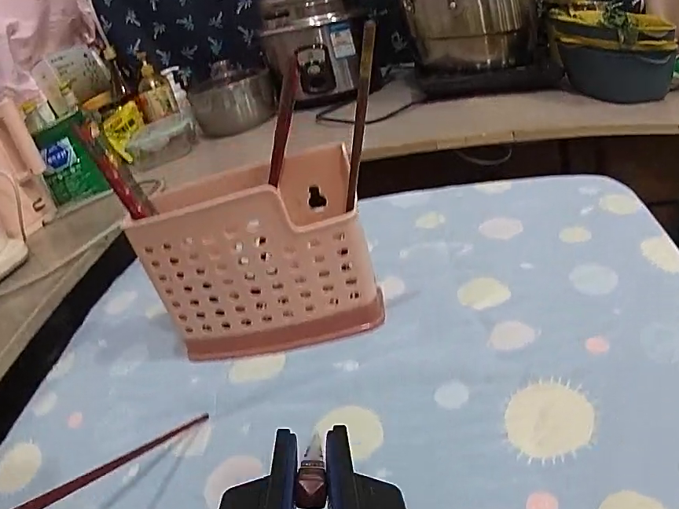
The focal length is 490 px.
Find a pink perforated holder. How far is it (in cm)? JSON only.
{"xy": [251, 267], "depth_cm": 37.6}
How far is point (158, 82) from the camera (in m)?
1.073
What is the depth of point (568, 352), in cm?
32.4
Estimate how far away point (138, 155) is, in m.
0.906
